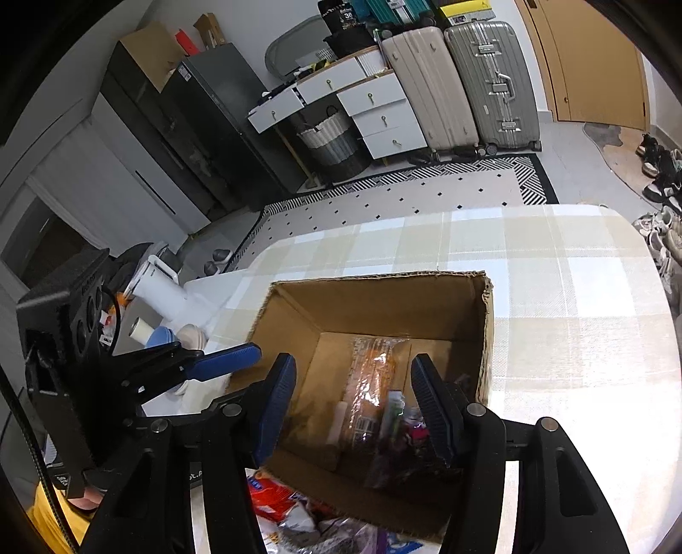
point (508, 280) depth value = 24.7cm
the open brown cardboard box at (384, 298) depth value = 21.2cm
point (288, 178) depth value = 182.6cm
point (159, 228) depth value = 261.8cm
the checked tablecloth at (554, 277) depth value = 21.9cm
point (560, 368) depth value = 17.2cm
